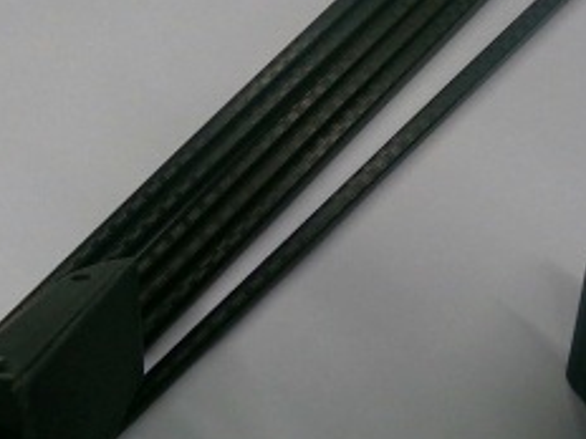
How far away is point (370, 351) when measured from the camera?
10.7cm

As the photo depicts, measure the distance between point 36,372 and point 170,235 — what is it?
0.06m

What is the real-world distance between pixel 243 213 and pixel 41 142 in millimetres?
54

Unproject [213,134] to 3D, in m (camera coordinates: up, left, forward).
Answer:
(0.019, 0.018, 0.129)

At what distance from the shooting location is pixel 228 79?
0.459ft

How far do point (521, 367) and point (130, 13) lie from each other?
132 millimetres

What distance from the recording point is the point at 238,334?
0.360ft

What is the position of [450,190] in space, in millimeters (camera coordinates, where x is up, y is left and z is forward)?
(6, -35, 122)

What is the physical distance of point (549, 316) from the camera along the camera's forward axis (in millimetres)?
108

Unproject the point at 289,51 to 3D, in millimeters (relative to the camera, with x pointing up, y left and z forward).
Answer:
(42, 1, 138)

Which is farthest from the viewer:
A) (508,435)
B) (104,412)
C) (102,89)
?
(102,89)

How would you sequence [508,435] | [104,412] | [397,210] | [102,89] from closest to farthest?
[104,412] → [508,435] → [397,210] → [102,89]

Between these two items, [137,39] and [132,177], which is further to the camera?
[137,39]

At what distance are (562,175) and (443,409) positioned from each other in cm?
6.0

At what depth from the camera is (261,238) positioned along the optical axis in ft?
0.39

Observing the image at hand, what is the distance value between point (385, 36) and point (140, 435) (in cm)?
10.7

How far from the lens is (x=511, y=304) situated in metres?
0.11

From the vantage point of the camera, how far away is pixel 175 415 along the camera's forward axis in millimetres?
103

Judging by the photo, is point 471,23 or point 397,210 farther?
point 471,23

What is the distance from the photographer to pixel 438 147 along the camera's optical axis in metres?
0.13

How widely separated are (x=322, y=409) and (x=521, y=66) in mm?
97

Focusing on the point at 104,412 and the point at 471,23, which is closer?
the point at 104,412

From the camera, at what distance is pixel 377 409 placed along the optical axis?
101mm
